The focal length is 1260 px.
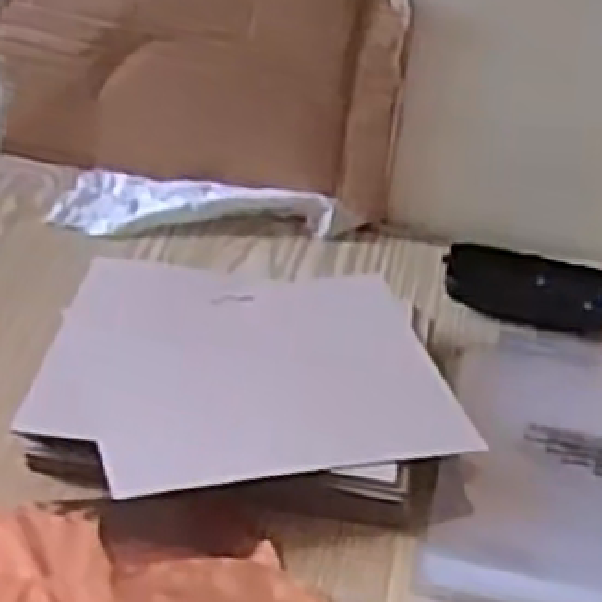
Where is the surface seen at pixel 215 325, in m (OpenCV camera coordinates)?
(-0.049, 0.014, 0.719)

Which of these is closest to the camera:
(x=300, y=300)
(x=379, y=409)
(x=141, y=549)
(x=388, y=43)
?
(x=141, y=549)

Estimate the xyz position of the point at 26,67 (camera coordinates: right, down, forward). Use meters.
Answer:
(-0.196, -0.167, 0.904)

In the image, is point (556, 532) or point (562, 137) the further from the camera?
point (562, 137)

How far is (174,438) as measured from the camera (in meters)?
0.637

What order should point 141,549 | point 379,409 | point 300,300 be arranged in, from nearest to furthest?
point 141,549, point 379,409, point 300,300

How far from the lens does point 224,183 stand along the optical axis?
88.9 centimetres

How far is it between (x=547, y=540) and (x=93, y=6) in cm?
47.9

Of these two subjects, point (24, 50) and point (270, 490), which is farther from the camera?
point (24, 50)

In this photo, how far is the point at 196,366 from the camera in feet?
2.255

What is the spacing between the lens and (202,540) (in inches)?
24.40

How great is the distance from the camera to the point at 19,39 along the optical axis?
0.891m

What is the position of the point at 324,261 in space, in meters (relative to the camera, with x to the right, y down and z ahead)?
(0.016, -0.027, 0.841)

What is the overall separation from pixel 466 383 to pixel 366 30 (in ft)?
0.824

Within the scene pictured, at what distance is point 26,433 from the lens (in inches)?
25.03

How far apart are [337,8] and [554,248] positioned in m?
0.231

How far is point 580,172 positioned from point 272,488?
36.7 cm

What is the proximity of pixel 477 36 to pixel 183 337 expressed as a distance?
0.294 metres

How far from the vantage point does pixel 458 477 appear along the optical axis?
2.161 feet

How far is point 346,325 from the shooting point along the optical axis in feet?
2.402

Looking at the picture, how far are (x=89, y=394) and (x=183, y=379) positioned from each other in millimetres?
53

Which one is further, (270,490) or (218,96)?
(218,96)

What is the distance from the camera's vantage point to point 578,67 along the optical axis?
0.838 m
